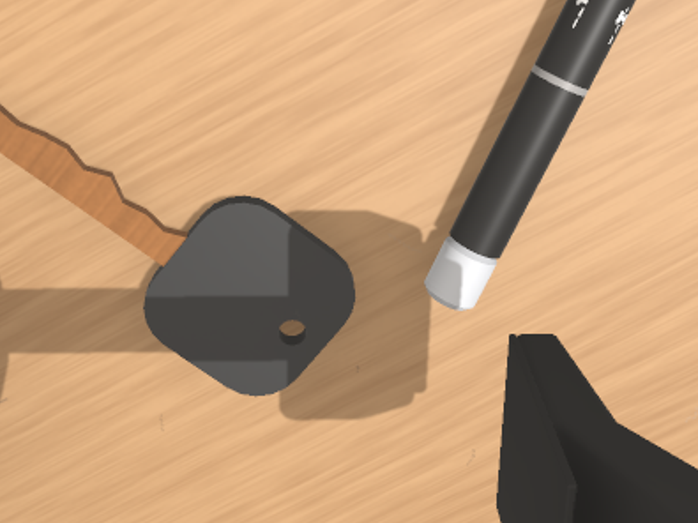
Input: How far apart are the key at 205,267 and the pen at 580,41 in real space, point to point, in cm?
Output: Approximately 5.9cm
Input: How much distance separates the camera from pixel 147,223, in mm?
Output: Approximately 141mm
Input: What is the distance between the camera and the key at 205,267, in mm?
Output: Approximately 143mm
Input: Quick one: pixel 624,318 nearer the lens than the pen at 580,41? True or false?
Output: False
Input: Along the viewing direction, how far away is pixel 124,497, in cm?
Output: Approximately 16.0cm
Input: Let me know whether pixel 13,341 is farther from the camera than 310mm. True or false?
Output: False
